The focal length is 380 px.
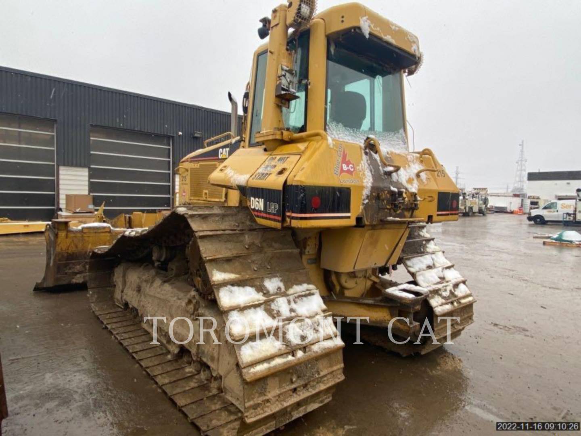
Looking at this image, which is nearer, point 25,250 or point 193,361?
point 193,361

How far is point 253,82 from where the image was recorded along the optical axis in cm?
364

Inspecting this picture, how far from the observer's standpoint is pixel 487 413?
2832 mm

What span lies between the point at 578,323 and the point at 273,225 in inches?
187

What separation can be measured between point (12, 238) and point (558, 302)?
577 inches

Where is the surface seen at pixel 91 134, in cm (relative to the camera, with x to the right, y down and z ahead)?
(-849, -357, 1622)

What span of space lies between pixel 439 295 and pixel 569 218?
28955 millimetres

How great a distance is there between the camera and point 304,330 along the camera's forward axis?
251 centimetres

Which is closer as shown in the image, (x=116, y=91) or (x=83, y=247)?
(x=83, y=247)

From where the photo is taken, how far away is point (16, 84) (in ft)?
48.0

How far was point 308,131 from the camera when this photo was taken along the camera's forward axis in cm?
296

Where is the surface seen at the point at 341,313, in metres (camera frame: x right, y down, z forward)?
(0.45, 0.85, 3.38)

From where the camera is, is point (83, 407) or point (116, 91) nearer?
point (83, 407)

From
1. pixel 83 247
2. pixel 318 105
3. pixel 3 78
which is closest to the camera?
pixel 318 105

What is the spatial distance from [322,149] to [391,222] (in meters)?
0.84

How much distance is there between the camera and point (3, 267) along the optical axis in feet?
24.3

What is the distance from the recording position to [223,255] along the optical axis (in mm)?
2635

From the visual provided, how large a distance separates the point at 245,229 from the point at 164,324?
54.8 inches

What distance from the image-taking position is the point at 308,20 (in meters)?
2.77

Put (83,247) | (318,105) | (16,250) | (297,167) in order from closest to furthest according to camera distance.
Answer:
(297,167) → (318,105) → (83,247) → (16,250)

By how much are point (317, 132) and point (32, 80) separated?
16.7m

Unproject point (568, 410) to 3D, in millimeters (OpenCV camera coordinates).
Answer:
(2120, 1468, 2898)

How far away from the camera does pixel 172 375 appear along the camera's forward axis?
306cm
